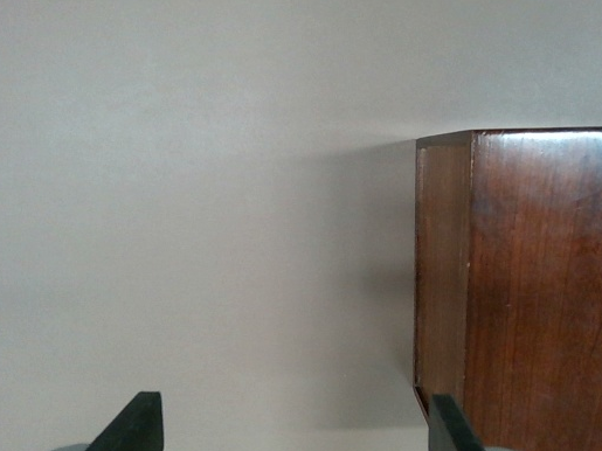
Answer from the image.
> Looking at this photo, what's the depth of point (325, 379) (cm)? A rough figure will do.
63 cm
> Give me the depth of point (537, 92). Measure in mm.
564 mm
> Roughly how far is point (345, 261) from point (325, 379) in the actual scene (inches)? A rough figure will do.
7 in
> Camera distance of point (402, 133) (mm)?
577 mm
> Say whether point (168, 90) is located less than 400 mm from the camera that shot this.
no
